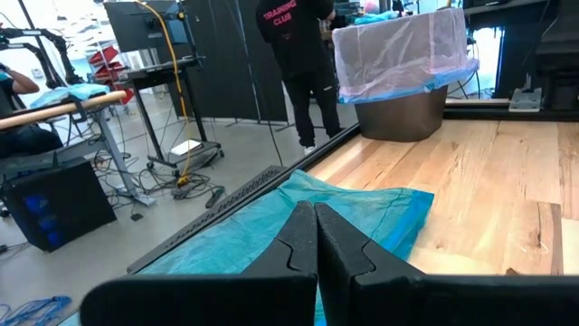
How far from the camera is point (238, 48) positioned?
10.943 ft

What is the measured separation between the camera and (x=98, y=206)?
6.981ft

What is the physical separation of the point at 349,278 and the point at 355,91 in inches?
23.04

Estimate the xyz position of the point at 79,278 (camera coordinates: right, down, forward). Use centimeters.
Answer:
(-123.1, 64.9, 167.5)

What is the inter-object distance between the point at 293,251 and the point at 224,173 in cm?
268.9

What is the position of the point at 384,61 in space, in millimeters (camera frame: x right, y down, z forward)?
(174, -198, 550)

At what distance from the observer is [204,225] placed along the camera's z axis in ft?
1.279

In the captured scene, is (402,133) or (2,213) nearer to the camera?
(402,133)

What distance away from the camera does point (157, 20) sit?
2.327 meters

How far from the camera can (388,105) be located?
59.3 centimetres

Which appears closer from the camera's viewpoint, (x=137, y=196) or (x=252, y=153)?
(x=137, y=196)

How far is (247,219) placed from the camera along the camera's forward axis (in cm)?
39.2

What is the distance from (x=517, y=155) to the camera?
1.571 feet

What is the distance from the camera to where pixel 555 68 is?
0.557 metres

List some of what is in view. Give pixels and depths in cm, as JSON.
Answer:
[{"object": "teal bag", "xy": [362, 213], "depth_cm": 34.8}, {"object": "lined bin", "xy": [403, 76], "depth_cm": 53.7}]

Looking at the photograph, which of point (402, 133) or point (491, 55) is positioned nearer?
point (402, 133)

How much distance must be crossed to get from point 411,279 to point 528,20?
1246mm

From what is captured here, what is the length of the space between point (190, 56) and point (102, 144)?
42.41 inches
